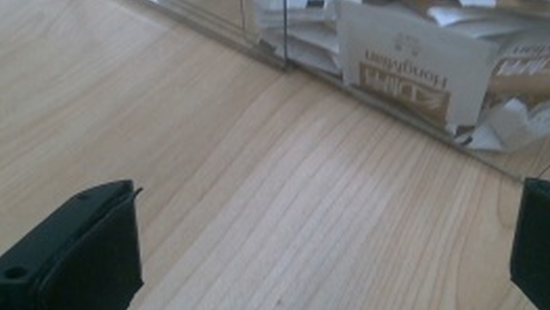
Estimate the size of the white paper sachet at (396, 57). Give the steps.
True size ≈ 6.5 cm
Opposite edges: (340, 37), (483, 90)
Apparent size = √((483 - 340)² + (90 - 37)²) = 153 px
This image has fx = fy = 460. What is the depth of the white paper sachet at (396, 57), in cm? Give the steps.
Depth = focal length · true size / apparent size = 460 · 6.5 / 153 = 19.5 cm
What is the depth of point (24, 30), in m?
0.266
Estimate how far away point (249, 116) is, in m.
0.228
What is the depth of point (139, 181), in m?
0.209
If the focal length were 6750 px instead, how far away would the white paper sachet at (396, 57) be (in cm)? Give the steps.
Depth = focal length · true size / apparent size = 6750 · 6.5 / 153 = 286.8 cm
